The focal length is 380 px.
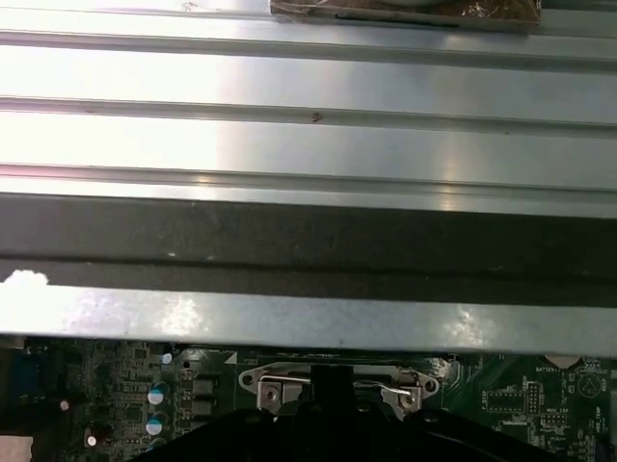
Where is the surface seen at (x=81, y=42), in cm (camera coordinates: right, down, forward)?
(-13.4, -11.5, 22.5)

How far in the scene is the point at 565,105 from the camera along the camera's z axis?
0.23 metres

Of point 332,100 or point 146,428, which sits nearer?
point 146,428

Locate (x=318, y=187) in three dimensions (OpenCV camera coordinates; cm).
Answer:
(0.8, -2.9, 23.2)

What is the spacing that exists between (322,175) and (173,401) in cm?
14.8

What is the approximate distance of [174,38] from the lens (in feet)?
0.74

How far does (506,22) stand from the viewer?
223 millimetres

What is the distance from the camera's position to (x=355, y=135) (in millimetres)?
231

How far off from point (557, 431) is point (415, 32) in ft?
0.78

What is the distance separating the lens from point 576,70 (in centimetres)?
23.3

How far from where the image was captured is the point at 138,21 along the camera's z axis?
22.5cm

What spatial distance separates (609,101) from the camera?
0.759 ft

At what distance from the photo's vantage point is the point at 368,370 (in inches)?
7.68

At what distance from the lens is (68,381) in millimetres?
195

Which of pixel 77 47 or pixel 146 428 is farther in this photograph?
pixel 77 47

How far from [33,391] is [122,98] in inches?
6.51

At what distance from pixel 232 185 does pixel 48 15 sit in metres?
0.15

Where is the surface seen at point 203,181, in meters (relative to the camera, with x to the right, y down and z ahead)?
(-0.062, -0.033, 0.231)

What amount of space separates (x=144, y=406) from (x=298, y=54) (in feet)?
0.71

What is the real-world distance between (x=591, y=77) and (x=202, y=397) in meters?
0.29

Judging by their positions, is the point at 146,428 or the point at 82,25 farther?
the point at 82,25
